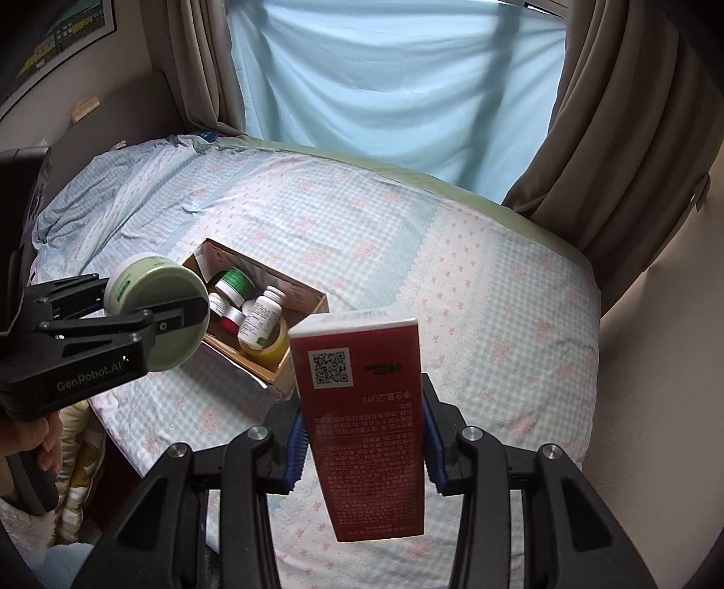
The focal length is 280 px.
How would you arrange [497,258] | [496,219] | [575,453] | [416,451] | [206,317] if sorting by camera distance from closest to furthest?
[416,451] < [206,317] < [575,453] < [497,258] < [496,219]

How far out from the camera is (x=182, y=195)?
0.743m

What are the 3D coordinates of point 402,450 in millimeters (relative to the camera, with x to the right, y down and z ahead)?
(14, 49, 88)

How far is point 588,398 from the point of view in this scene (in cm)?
43.8

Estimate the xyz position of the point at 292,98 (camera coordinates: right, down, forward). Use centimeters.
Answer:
(-29.9, -90.2, 89.9)

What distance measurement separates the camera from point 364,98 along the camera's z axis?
0.799 m

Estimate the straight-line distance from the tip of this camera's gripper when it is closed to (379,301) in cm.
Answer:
42.2

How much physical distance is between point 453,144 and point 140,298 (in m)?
1.000

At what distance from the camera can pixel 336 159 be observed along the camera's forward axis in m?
0.782

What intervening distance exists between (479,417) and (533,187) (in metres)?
0.636

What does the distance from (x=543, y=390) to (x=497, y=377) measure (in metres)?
0.109

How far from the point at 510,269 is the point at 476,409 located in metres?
0.339

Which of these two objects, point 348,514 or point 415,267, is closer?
point 348,514

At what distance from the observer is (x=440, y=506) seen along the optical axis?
36.0 centimetres

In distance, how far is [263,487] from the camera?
6.2 cm

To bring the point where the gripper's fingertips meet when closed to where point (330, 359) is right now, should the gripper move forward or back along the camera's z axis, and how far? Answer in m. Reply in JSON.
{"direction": "back", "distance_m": 0.046}

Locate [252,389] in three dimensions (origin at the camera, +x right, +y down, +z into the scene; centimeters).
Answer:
(-19.9, 14.2, 46.1)

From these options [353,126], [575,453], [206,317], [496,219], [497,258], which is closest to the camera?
[206,317]

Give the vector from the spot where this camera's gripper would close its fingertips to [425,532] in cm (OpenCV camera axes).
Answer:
(10.0, 32.2, 20.5)

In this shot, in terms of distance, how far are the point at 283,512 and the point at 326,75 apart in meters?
1.278

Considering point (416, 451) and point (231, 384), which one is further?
point (231, 384)

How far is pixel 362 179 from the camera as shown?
729mm

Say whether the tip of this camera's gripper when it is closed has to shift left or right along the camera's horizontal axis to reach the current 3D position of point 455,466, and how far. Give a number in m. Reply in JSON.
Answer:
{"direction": "right", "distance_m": 0.025}

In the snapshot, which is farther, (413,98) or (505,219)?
(413,98)

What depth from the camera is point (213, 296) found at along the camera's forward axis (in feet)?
1.615

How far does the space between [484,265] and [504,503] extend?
611 mm

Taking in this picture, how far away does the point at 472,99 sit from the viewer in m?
0.637
